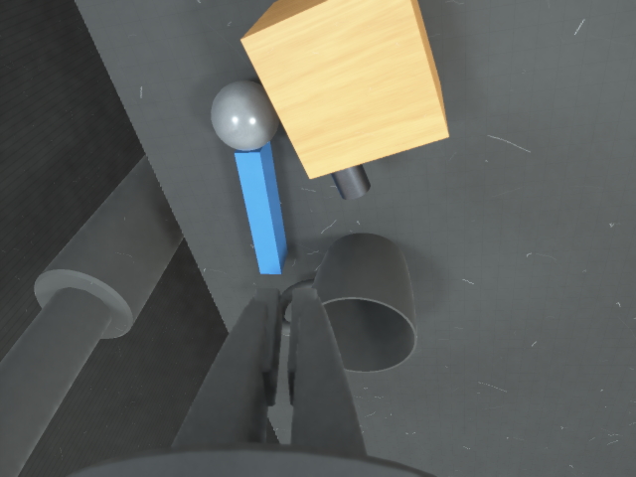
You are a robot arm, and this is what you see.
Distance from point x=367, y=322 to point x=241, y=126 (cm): 18.2 cm
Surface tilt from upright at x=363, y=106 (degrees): 90 deg
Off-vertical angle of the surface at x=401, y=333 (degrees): 3 deg
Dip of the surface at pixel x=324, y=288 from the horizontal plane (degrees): 88 deg
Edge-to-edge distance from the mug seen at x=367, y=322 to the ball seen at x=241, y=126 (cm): 9.3 cm
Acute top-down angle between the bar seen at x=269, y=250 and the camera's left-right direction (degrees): 85 deg
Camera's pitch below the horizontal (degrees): 50 deg
